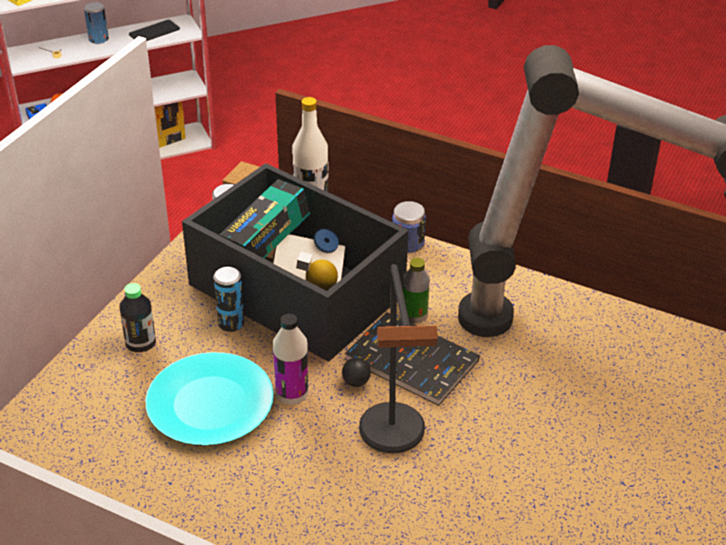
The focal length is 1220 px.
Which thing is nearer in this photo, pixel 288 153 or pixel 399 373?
pixel 399 373

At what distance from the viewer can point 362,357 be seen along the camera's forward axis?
240.8 cm

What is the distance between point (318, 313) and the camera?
2.358 m

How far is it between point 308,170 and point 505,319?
1.800ft

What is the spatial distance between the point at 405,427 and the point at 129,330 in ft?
1.901

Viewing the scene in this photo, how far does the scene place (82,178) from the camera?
2729 millimetres

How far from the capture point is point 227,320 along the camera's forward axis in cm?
245.9

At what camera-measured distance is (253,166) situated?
2838 mm

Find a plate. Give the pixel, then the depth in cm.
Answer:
(209, 398), 233.8 cm

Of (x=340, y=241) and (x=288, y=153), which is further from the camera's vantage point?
(x=288, y=153)

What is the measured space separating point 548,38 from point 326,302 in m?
2.942

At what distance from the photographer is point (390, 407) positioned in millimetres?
2250

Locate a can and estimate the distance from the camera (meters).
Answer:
(229,299), 2.423 meters

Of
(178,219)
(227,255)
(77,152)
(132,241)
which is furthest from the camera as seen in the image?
(178,219)

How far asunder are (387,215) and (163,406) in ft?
3.045

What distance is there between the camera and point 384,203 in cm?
301.0

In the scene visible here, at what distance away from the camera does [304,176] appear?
267.4cm

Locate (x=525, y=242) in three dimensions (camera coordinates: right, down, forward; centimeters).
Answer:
(38.2, -6.9, 287.5)

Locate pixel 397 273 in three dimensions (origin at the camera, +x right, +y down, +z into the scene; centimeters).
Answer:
(5.7, 0.2, 206.1)
